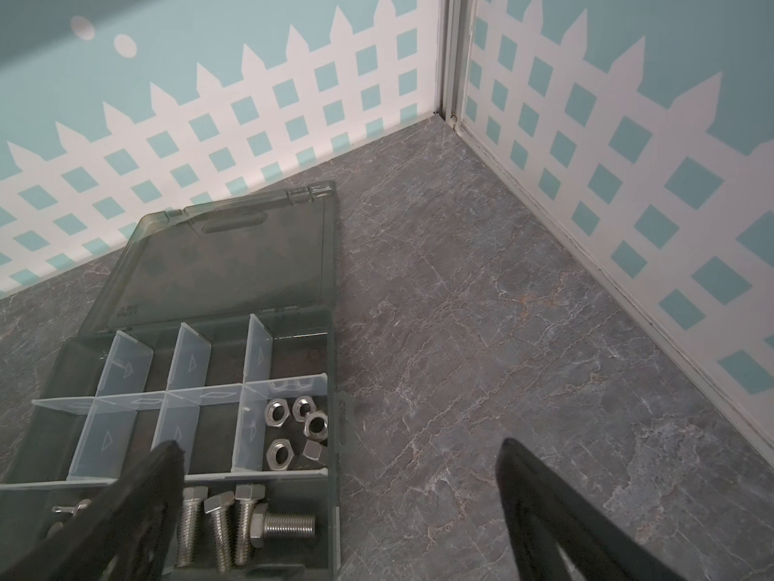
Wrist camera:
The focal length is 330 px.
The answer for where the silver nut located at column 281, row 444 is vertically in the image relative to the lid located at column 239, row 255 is down.
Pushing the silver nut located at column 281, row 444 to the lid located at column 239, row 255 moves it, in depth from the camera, farther
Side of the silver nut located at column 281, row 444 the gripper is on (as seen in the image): right
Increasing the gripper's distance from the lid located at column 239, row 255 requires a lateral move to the right.
